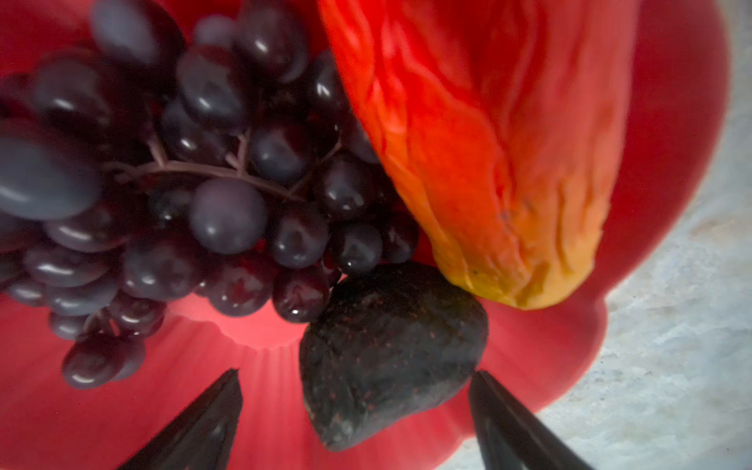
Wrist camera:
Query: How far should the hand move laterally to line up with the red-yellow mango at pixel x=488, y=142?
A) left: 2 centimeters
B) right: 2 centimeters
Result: B
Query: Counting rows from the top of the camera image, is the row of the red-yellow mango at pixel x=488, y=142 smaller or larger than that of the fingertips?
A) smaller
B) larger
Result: A
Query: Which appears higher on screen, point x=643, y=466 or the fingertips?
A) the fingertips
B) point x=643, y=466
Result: A
